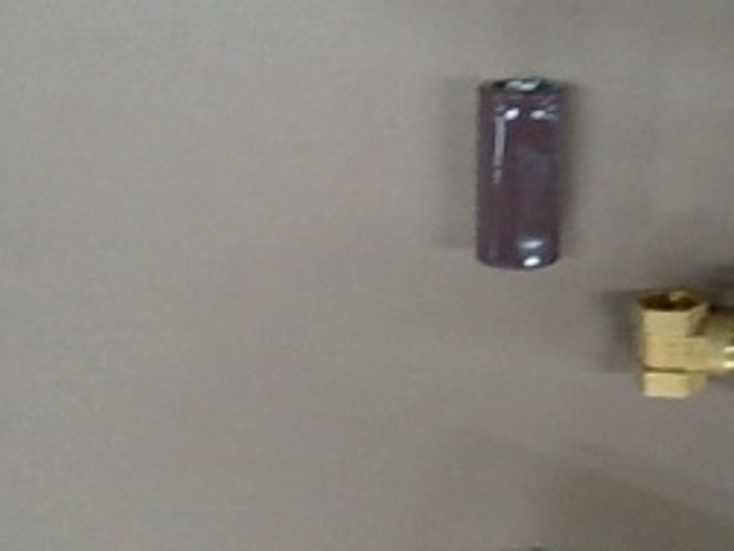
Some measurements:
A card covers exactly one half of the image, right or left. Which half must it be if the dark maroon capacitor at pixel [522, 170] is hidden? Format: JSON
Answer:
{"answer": "right"}
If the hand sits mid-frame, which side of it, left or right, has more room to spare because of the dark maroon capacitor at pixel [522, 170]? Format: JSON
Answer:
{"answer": "left"}
